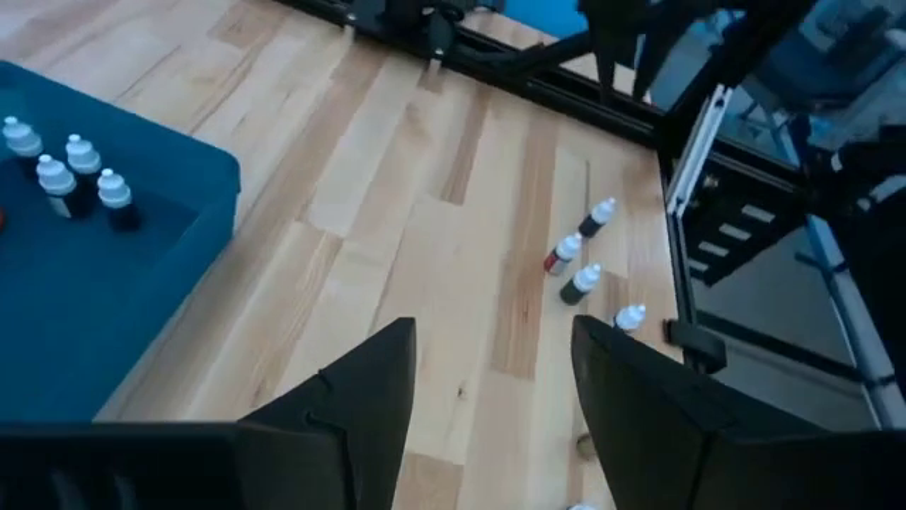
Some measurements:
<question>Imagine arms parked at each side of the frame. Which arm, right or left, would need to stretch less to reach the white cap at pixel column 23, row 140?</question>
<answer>left</answer>
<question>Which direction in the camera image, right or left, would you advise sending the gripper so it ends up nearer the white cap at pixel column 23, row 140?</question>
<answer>left</answer>
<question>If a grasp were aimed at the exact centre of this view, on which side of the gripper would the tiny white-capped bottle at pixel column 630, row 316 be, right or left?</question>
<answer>right</answer>
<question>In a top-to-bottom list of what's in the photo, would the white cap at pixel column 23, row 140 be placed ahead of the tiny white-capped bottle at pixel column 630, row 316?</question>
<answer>yes</answer>
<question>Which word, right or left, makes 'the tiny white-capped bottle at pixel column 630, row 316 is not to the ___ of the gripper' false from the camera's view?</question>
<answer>right</answer>
